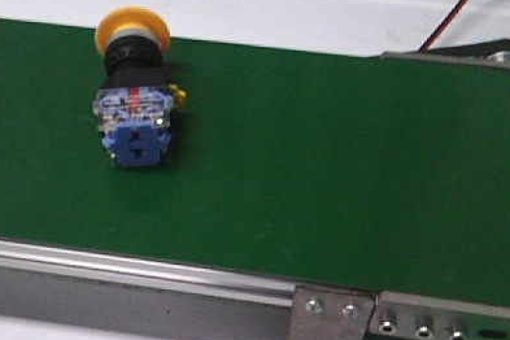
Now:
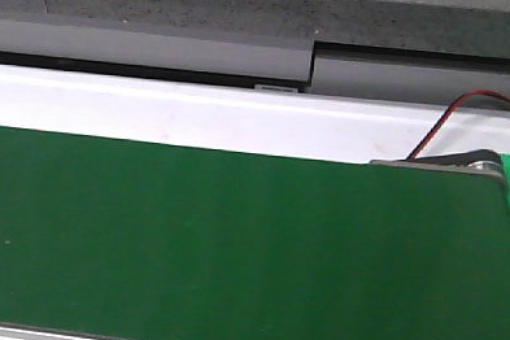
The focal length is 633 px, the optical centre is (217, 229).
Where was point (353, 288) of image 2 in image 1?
[360, 198]
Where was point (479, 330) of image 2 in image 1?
[490, 241]
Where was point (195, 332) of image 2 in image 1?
[197, 246]
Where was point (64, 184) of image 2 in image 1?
[51, 84]
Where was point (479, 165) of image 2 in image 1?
[500, 57]
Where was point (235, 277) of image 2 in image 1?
[236, 186]
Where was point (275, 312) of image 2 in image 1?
[278, 223]
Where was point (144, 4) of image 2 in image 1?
out of view
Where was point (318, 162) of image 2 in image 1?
[326, 57]
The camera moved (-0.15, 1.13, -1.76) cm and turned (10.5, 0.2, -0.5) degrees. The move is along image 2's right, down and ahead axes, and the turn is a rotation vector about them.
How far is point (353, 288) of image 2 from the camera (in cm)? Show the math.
In image 1: (360, 198)
Lens distortion: small
Corrected for the turn = (360, 198) rotated by (-10.5, -0.2, 0.5) degrees = (359, 316)
Shift in y = 316 - 288 = 28 px
Pixels from centre = 316 - 229 = 87 px
Depth = (focal length * move down - pixels from centre * move ahead) / shift = (633 * 1.13 - 87 * (-1.76)) / 28 = (715.29 - (-153.12)) / 28 = 868.41 / 28 = 31.0 cm
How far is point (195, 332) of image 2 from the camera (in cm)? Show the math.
In image 1: (197, 246)
Lens distortion: small
Corrected for the turn = (197, 246) rotated by (-10.5, -0.2, 0.5) degrees = (194, 364)
Shift in y = 364 - 332 = 32 px
Pixels from centre = 364 - 229 = 135 px
Depth = (focal length * move down - pixels from centre * move ahead) / shift = (633 * 1.13 - 135 * (-1.76)) / 32 = (715.29 - (-237.6)) / 32 = 952.89 / 32 = 29.8 cm
